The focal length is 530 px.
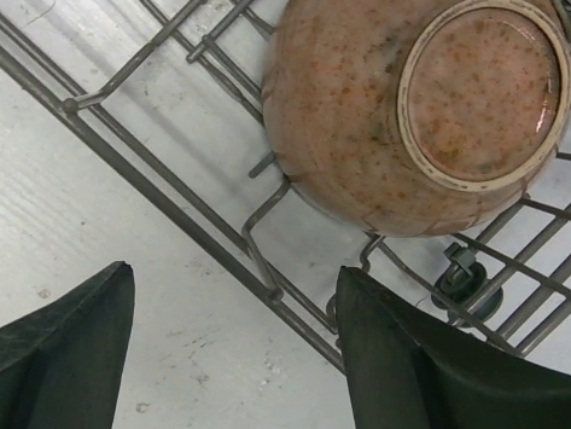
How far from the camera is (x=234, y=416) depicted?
0.280 meters

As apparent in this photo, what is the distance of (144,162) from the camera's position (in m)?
0.236

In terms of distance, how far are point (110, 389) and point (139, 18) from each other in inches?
6.39

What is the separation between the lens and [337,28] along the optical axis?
184mm

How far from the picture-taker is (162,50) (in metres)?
0.226

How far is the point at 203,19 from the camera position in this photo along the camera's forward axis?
22.7 centimetres

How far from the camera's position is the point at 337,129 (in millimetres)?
189

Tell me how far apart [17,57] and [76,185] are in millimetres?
60

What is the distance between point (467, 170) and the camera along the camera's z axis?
19.1cm

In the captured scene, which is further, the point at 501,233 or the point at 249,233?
the point at 501,233

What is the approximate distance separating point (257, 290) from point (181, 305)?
39 millimetres

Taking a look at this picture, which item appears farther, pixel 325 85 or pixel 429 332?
pixel 325 85

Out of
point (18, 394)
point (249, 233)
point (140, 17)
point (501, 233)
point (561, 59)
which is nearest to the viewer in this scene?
point (18, 394)

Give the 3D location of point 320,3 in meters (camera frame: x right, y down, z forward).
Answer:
(0.013, -0.077, 0.192)

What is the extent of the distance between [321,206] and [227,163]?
0.051 m

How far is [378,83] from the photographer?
0.586ft

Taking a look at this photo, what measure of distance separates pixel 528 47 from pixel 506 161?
0.039 meters

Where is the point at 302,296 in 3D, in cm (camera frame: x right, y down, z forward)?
(0.8, 4.2, 27.2)

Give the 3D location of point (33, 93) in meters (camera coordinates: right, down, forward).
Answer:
(-0.109, -0.052, 0.217)

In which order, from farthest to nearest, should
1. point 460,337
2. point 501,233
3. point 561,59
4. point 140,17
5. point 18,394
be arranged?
point 501,233, point 140,17, point 561,59, point 460,337, point 18,394

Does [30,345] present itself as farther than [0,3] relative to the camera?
No

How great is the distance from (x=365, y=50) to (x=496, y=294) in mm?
134

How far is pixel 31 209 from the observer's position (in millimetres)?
229
